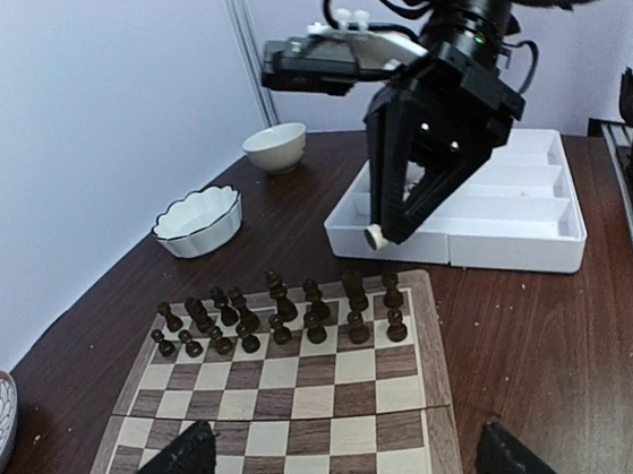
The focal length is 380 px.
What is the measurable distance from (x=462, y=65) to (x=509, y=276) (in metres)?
0.230

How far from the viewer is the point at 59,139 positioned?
50.1 centimetres

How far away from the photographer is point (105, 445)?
261mm

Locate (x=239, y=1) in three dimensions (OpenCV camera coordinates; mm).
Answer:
(-184, -537, 750)

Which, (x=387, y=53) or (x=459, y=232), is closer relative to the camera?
(x=387, y=53)

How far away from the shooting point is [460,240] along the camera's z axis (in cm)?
34.3

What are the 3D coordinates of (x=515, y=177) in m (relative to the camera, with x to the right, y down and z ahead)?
(0.254, -0.079, 0.439)

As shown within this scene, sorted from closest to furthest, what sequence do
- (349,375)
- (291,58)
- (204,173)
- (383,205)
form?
(291,58) → (383,205) → (349,375) → (204,173)

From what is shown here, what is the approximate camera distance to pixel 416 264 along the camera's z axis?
38.4cm

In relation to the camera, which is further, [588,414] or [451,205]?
[451,205]

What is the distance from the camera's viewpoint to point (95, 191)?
0.566 meters

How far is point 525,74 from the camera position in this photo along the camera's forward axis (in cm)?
56.5

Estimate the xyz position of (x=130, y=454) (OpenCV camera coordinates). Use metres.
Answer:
(-0.153, 0.173, 0.250)

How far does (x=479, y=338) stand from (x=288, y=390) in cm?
16.1

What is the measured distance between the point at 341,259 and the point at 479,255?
6.01 inches

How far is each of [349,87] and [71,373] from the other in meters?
0.443

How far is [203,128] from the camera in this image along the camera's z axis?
2.460ft

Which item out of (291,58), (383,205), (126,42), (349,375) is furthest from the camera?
(126,42)

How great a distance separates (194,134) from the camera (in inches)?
28.74

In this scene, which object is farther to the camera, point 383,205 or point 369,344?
point 369,344

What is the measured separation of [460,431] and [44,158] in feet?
2.087

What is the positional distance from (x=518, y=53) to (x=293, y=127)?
0.431 m

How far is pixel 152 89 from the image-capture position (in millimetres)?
635
